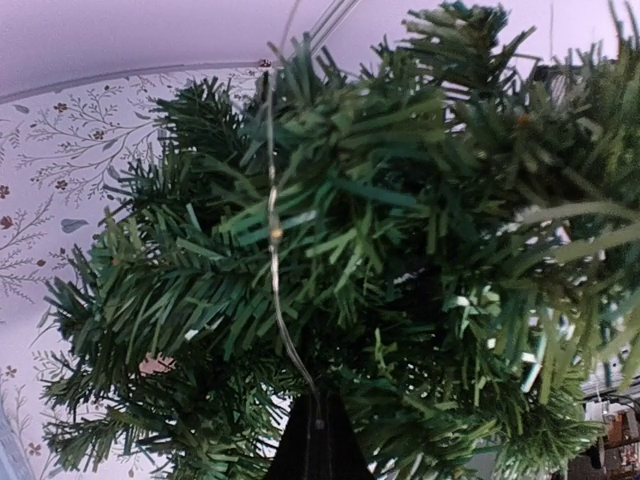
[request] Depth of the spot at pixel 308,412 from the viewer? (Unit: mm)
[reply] 79
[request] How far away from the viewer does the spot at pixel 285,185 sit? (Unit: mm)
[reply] 90
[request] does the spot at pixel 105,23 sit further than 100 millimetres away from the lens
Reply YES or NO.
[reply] YES.
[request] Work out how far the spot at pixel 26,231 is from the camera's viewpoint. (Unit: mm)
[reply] 272
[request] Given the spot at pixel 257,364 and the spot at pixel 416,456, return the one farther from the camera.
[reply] spot at pixel 257,364
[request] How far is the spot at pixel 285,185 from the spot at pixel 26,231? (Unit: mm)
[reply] 352
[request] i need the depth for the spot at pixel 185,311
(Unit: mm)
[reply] 92
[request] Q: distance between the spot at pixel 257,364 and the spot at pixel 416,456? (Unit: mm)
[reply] 60
